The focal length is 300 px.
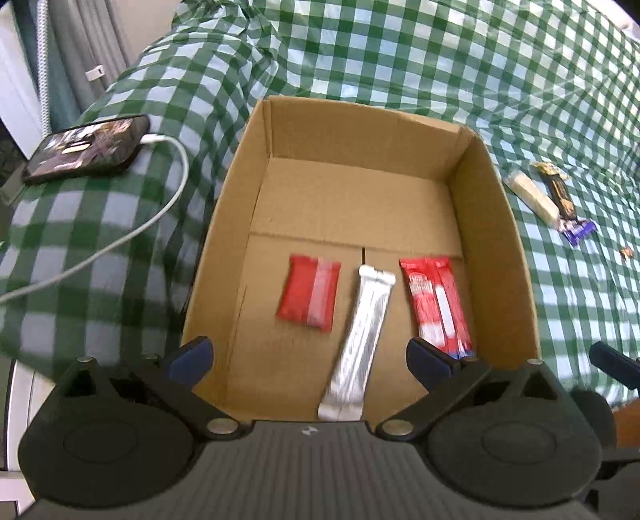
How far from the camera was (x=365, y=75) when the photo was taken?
492mm

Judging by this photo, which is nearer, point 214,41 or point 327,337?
point 327,337

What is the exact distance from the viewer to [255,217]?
0.339 metres

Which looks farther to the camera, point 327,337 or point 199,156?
point 199,156

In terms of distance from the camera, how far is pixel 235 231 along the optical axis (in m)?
0.274

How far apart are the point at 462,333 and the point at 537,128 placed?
56.3 centimetres

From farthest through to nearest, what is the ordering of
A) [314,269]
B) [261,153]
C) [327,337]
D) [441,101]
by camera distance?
1. [441,101]
2. [261,153]
3. [314,269]
4. [327,337]

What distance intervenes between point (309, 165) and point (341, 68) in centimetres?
28.2

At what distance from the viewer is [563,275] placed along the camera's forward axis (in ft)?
1.155

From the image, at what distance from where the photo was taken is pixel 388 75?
483 millimetres

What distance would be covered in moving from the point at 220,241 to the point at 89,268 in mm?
113

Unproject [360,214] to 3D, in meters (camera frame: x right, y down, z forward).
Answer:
(0.059, -0.065, 0.354)

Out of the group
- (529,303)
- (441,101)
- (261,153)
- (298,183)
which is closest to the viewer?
(529,303)

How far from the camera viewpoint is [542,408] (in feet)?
0.175

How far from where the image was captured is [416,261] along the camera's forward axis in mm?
324

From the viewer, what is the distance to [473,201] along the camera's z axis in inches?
12.45

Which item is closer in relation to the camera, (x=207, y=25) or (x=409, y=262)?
(x=409, y=262)

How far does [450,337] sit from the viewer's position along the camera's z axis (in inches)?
10.62

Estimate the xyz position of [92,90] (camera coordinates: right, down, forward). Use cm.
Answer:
(-52.3, -42.2, 46.7)

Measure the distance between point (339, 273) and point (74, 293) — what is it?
0.831ft

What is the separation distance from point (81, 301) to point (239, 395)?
0.531 feet

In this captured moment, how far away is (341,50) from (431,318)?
50.9 cm

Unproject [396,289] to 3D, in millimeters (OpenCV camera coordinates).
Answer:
(91, 23, 311)
